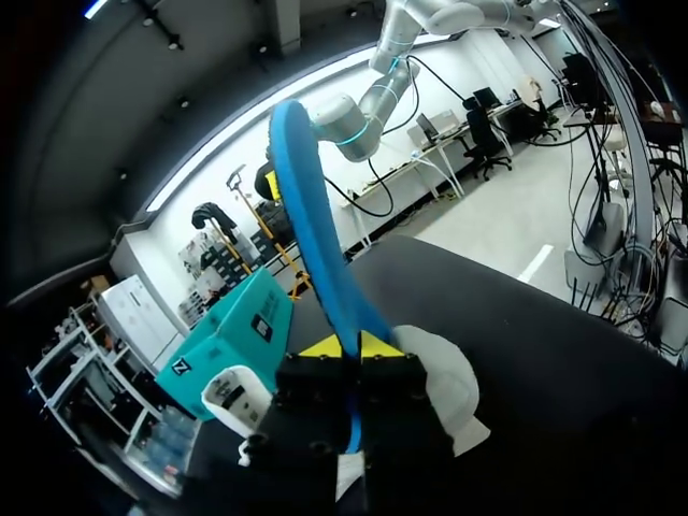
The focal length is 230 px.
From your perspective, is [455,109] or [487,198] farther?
[455,109]

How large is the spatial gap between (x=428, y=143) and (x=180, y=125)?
361.8 cm

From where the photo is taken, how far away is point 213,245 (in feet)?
8.743

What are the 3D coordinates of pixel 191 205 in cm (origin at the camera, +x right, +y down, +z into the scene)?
(-244.0, -72.9, 284.3)

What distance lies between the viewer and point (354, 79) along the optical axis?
8.864 feet

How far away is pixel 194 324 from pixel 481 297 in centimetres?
384.2

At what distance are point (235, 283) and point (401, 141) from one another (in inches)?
122.12

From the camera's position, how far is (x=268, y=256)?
2758 millimetres

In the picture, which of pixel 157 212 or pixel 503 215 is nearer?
pixel 503 215

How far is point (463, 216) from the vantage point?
2.203m

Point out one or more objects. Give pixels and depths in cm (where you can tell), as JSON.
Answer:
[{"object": "blue insole", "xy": [313, 205]}, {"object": "teal shoebox", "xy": [231, 339], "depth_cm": 32.4}, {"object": "shoe", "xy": [446, 388]}]

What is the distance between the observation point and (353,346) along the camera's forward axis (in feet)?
0.318

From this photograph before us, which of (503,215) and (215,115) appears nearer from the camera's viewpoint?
(503,215)

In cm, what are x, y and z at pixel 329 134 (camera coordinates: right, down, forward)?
(-4.4, -26.2, 45.4)

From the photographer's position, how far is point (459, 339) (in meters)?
0.235

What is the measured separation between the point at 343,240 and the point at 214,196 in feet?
6.731

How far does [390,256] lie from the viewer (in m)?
0.577

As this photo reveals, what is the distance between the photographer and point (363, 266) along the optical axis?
0.630 meters
